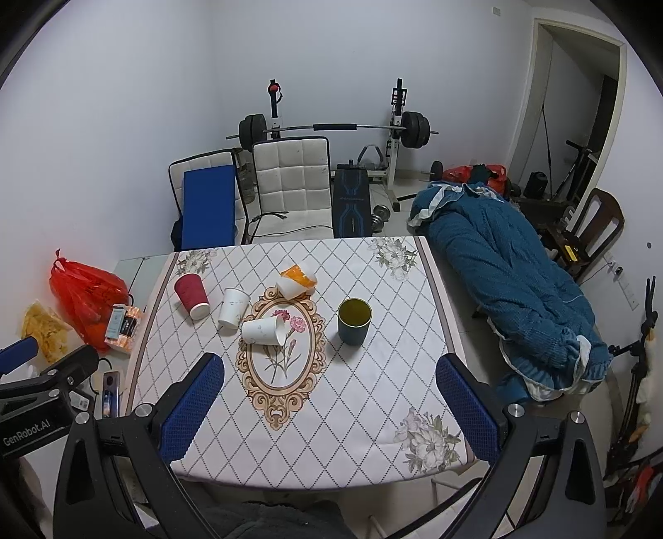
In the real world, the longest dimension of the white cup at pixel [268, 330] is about 11.1 cm.
